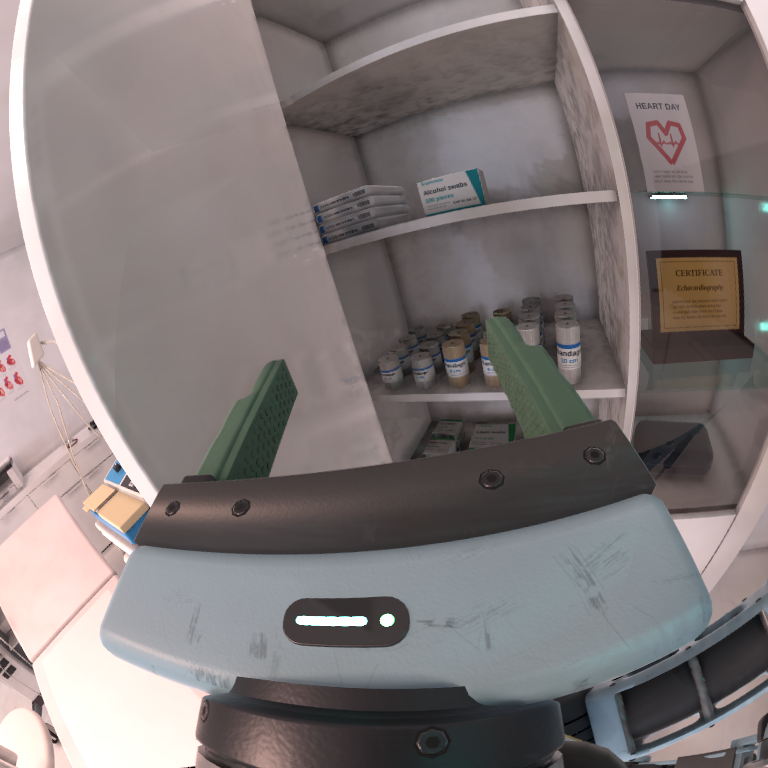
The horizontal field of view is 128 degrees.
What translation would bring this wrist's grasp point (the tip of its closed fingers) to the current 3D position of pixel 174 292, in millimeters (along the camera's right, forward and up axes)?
(-127, 23, 43)

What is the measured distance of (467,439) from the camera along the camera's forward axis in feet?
3.124

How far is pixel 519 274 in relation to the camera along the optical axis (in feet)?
2.476

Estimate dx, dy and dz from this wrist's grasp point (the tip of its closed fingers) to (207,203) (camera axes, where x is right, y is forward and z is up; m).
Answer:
(-0.138, 0.065, 0.129)

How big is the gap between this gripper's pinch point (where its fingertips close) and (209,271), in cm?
15.6

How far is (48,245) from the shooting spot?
0.087 m

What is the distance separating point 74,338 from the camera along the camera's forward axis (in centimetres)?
10.3

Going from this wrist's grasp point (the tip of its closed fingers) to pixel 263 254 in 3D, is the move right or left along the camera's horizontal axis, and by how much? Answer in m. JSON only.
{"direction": "left", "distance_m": 0.119}

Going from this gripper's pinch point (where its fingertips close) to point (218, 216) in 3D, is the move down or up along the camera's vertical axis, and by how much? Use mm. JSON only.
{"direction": "up", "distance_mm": 123}

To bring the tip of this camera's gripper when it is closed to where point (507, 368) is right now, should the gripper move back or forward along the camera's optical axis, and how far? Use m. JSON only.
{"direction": "back", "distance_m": 0.035}

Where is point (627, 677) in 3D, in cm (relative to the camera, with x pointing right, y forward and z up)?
(18.7, 14.5, -22.5)

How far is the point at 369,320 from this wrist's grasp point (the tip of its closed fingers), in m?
0.645

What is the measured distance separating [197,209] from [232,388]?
136 mm

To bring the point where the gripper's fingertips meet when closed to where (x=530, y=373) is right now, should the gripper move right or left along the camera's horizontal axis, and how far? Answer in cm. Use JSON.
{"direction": "right", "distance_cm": 4.5}

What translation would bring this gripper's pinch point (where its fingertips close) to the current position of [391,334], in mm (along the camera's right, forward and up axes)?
(18, 722, 115)

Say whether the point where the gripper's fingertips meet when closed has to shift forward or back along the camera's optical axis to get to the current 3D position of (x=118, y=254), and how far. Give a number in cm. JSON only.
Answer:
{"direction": "back", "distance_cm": 2.1}

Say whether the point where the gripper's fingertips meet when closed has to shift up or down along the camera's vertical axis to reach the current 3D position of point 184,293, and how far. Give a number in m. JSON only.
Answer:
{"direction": "up", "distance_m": 0.045}

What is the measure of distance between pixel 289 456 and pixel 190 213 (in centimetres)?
21.1

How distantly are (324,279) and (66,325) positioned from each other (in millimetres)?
424

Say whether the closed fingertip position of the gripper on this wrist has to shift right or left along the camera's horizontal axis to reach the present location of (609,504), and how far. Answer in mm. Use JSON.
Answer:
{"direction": "right", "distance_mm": 38}
